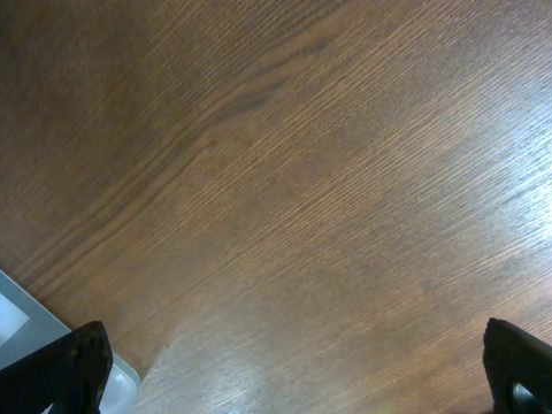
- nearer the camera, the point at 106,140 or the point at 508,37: the point at 508,37
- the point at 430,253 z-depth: 262 millimetres
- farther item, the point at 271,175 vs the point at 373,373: the point at 373,373
